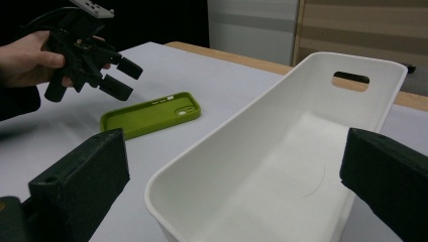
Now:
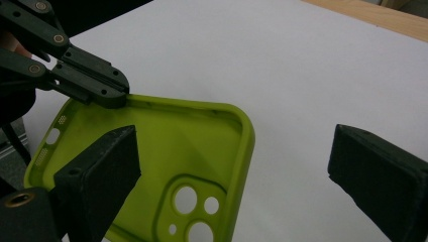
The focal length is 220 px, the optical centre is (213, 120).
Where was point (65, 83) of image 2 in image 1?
moved
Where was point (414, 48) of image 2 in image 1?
[270, 77]
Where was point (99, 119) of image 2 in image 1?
moved
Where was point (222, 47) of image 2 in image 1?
[145, 84]
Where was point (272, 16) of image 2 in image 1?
[185, 65]
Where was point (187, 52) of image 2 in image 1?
hidden
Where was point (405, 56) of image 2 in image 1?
[264, 81]
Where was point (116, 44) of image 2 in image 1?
hidden
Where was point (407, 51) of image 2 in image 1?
[266, 79]
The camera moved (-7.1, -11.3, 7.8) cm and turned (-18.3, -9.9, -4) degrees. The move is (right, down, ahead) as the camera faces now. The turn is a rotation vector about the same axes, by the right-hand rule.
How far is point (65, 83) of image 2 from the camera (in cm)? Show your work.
In image 1: it moved, so can't triangulate
Depth by eye ≈ 12.5 cm
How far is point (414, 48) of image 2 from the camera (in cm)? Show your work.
In image 1: (270, 77)
Lens distortion: small
Without the rotation = (270, 77) rotated by (18.3, 9.9, 4) degrees = (330, -3)
Shift in x = 330 - 414 = -84 px
Pixels from centre = 330 - 213 = 117 px
Depth = (focal length × move right - pixels from centre × move ahead) / shift = (220 × (-7.1) - 117 × 7.8) / (-84) = (-1562 - 912.6) / (-84) = -2474.6 / (-84) = 29.5 cm
